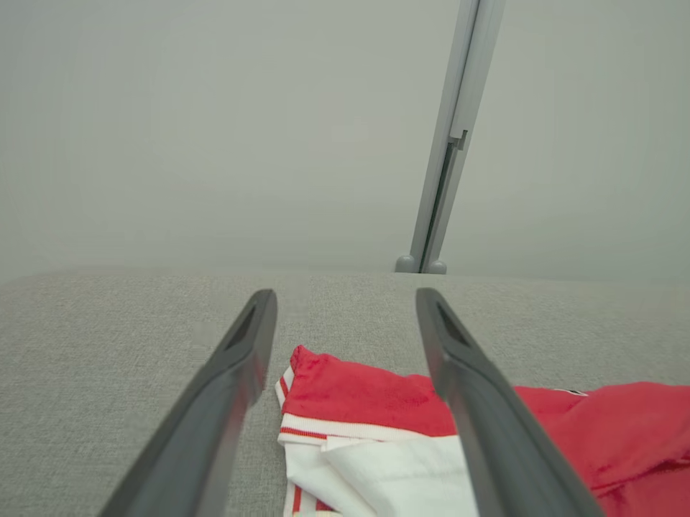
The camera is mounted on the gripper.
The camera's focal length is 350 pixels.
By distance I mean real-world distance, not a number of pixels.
As the crow flies, point 38,156 to point 284,309 is 622 millimetres.
The straight-line distance between point 519,46 and point 550,340 is 518 millimetres.
In the depth comparison of point 519,46 and point 550,340, the closer one is point 550,340.
